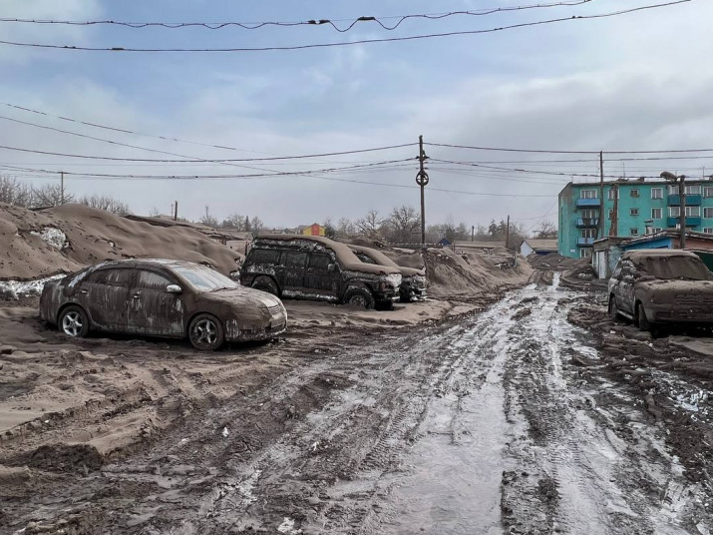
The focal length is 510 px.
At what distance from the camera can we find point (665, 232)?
29.2 m

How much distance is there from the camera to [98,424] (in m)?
4.74

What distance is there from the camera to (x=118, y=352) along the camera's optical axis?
791cm

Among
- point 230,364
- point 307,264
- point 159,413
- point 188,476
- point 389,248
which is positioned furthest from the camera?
point 389,248

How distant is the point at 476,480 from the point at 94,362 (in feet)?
18.6

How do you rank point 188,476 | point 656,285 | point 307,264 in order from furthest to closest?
point 307,264 > point 656,285 > point 188,476

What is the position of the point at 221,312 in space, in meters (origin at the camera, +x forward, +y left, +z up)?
(8.32, 2.21, -0.75)

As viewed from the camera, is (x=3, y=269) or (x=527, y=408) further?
(x=3, y=269)

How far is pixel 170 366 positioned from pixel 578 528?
5650 millimetres

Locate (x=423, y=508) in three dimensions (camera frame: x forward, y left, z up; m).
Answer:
(3.30, -0.44, -1.57)

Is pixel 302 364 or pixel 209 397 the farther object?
pixel 302 364

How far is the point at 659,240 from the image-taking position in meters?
29.7

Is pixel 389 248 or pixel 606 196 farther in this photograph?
pixel 606 196

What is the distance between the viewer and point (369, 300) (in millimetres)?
13794

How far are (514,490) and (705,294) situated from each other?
26.9 feet

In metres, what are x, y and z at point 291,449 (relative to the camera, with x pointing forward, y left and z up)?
(4.30, 0.55, -1.54)

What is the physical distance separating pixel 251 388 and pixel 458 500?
3423 millimetres

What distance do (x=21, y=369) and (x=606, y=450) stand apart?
685 centimetres

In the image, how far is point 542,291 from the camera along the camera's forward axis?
1064 inches

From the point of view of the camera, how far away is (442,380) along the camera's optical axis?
6.80 meters

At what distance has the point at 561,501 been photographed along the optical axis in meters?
3.37

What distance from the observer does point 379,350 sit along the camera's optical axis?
8902mm

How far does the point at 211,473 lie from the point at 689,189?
85.3m
